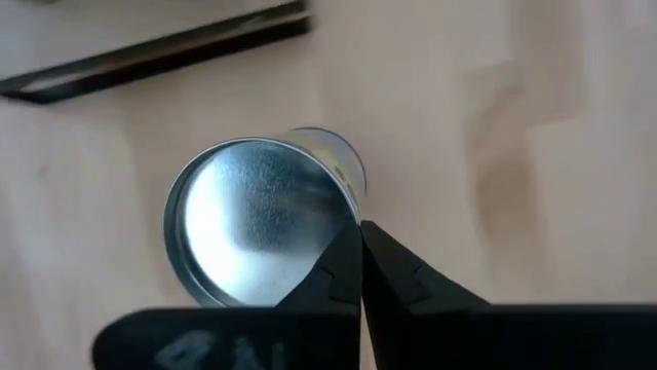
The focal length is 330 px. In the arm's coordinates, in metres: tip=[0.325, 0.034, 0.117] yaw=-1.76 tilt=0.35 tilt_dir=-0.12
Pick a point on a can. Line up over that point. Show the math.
Can: at (268, 191)
Spot straight below the gripper: (348, 208)
Error right in the picture ≈ -0.031 m
Error up in the picture ≈ 0.015 m
Picture right, in the arm's axes = (cos(yaw), sin(yaw)) = (cos(-1.76), sin(-1.76)) = (-0.188, -0.982)
Picture up, in the arm's axes = (-sin(yaw), cos(yaw)) = (0.982, -0.188)
Move = error right × picture right + error up × picture up = -0.031 × (-0.188, -0.982) + 0.015 × (0.982, -0.188) = (0.021, 0.028) m
Goal = tip + move = (0.325, 0.034) + (0.021, 0.028) = (0.346, 0.062) m
Length of the move = √(0.021² + 0.028²) = 0.035 m
Lined up before the move (within 0.02 m)? 0.035 ≥ 0.02, so no
